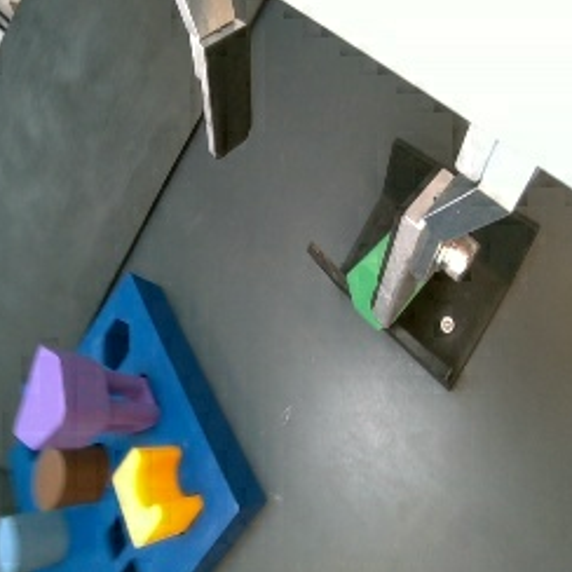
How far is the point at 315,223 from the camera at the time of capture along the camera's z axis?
37.2 cm

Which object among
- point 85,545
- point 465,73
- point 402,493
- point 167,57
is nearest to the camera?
point 465,73

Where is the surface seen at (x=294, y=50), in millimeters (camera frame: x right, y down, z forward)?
(10, -207, 428)

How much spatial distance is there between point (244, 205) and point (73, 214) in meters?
0.219

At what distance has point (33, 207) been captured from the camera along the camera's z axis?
1.422 ft

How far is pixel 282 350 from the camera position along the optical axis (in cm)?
36.0

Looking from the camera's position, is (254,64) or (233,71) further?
(254,64)

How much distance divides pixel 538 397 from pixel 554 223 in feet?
0.331

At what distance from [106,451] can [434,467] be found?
0.306 m

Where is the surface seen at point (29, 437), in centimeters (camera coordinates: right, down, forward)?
(-18.9, 8.4, 26.3)

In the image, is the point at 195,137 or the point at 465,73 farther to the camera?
the point at 195,137

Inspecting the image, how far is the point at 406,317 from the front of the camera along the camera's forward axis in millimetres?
310

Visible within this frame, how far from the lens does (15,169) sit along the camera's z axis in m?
0.421

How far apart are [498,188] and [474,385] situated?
0.230 meters

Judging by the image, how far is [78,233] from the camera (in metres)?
0.451

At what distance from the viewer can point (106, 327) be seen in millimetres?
398

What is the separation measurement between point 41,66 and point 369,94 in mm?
371

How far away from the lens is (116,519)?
1.127 ft

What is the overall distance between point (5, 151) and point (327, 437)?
0.433 meters

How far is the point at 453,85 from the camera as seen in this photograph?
0.071m

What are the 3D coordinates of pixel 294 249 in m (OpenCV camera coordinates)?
(0.008, -0.028, 0.377)

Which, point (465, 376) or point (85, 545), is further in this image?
point (85, 545)

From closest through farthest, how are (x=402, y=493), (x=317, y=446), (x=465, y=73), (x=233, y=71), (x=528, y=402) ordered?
1. (x=465, y=73)
2. (x=233, y=71)
3. (x=528, y=402)
4. (x=402, y=493)
5. (x=317, y=446)
